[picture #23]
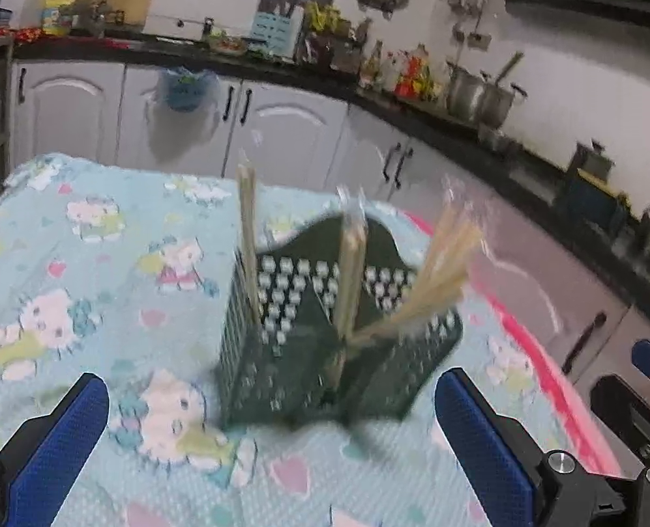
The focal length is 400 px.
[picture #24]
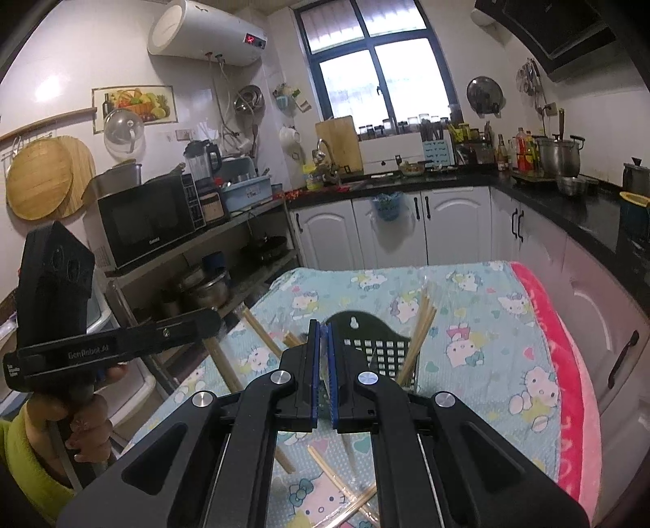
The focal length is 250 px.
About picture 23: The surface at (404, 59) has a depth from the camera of 159.5 centimeters.
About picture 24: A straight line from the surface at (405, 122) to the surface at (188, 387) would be 202.3 centimeters long.
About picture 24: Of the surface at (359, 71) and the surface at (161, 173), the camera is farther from the surface at (359, 71).
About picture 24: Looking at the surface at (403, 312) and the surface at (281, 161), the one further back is the surface at (281, 161).
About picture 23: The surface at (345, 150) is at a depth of 146.4 centimeters.
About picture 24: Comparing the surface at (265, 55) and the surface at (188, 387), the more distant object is the surface at (265, 55).
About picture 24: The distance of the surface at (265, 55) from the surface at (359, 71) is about 78.9 centimeters.
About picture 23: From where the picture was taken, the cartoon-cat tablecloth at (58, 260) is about 38.0 centimeters away.
